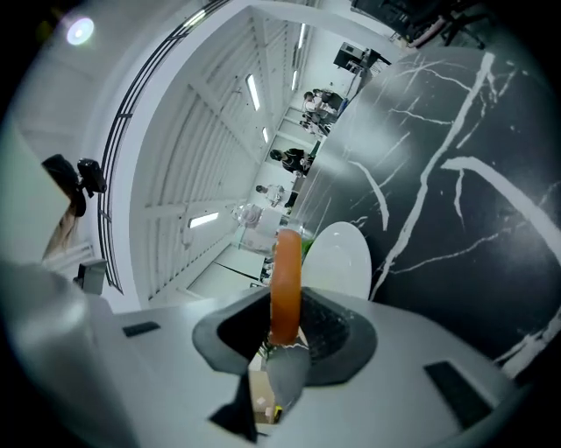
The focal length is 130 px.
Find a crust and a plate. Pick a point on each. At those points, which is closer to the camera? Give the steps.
Crust: pixel (286, 280), depth: about 9.4 cm
Plate: pixel (344, 259), depth: about 14.1 cm
Comparison: 9.4 < 14.1
Closer to the camera: crust
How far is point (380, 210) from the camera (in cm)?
11.2
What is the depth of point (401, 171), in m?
0.096
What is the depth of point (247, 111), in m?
2.997
